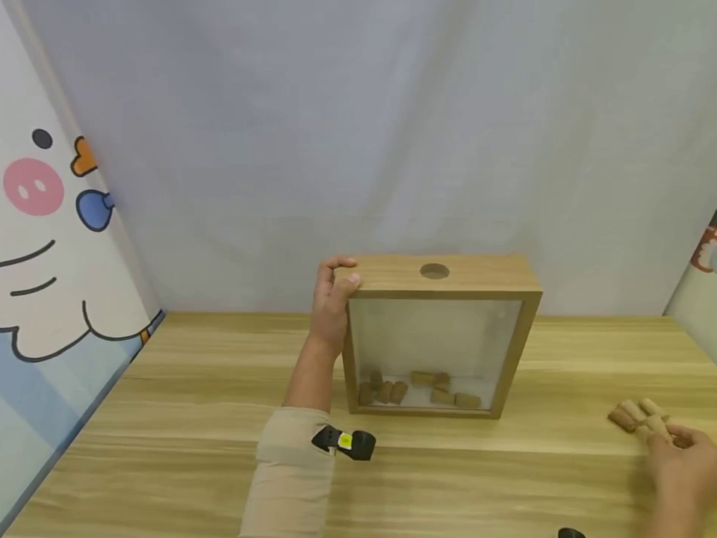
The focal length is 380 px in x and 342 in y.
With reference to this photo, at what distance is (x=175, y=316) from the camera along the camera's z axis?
810 mm

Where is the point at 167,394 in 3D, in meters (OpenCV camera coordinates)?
(-0.317, 0.231, 0.627)

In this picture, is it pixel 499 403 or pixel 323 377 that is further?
pixel 499 403

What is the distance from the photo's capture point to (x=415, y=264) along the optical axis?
0.452m

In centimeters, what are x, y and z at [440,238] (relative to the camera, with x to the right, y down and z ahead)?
(14.7, -6.1, 68.0)

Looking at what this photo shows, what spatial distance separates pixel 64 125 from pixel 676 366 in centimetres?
105.4

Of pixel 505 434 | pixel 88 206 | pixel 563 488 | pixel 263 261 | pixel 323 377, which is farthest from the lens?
pixel 263 261

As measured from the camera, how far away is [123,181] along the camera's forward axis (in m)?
0.661

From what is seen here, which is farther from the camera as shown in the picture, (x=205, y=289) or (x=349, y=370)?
(x=205, y=289)

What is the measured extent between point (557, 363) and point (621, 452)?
0.554 ft

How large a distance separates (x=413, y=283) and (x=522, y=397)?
326 millimetres

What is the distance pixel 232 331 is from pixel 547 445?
1.923 feet

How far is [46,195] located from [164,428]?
0.417 meters

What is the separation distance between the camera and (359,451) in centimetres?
39.9

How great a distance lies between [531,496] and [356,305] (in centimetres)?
34.2

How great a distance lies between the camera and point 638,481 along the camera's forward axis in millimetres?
472

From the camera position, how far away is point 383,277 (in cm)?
43.2

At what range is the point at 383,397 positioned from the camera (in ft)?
1.902

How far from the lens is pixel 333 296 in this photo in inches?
16.21

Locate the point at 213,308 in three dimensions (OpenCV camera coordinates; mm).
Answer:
(-312, 94, 818)

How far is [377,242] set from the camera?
704mm

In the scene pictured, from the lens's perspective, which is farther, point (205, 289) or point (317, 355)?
point (205, 289)

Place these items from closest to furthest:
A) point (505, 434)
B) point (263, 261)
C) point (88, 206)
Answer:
1. point (505, 434)
2. point (88, 206)
3. point (263, 261)
